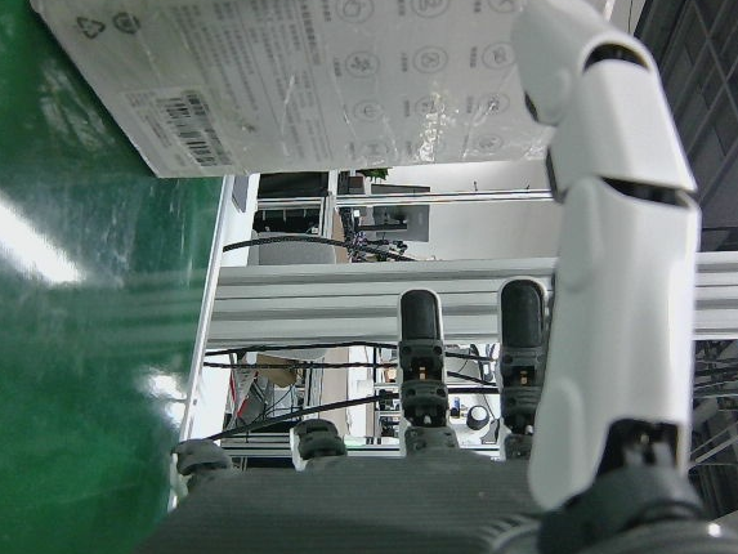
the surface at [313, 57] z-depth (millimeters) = 175
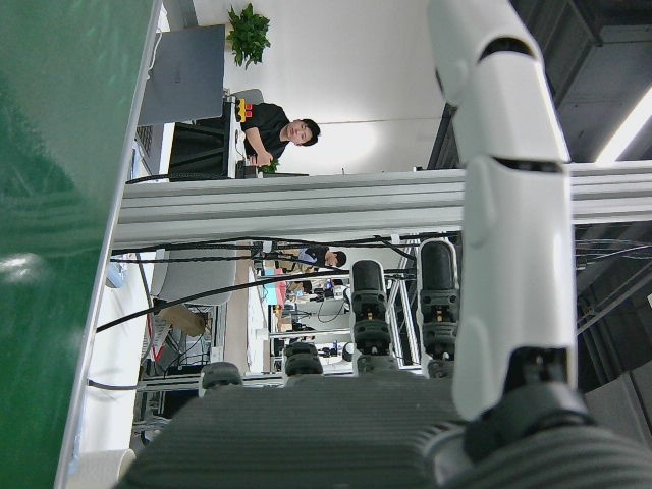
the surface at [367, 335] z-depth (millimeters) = 218
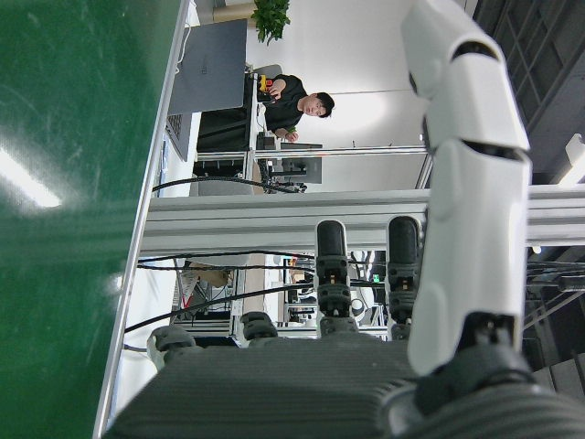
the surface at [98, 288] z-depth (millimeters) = 240
